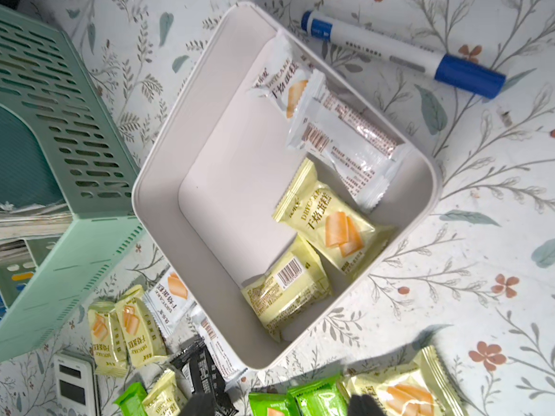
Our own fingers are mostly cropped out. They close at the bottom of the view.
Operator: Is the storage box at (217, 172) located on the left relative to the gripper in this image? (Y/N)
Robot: Y
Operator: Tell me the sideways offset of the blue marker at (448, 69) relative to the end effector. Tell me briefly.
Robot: About 10 cm to the right.
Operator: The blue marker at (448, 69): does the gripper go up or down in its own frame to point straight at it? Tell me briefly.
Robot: Go up.
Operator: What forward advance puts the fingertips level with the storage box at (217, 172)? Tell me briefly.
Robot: 23 cm in the pointing direction.
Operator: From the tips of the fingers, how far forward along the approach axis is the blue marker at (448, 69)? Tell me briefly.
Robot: That'd be 16 cm.
